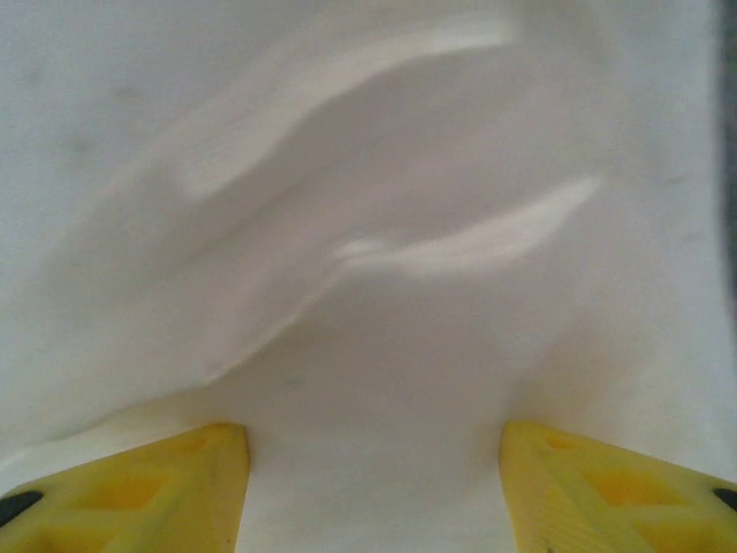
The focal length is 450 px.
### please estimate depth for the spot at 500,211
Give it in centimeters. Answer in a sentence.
It's 7.5cm away.

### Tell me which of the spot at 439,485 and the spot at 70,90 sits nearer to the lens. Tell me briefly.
The spot at 70,90, I think.

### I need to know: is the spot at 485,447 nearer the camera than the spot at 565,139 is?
No.

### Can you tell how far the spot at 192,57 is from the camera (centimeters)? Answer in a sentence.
It's roughly 6.4cm from the lens.

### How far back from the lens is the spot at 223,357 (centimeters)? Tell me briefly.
8.5cm, roughly.

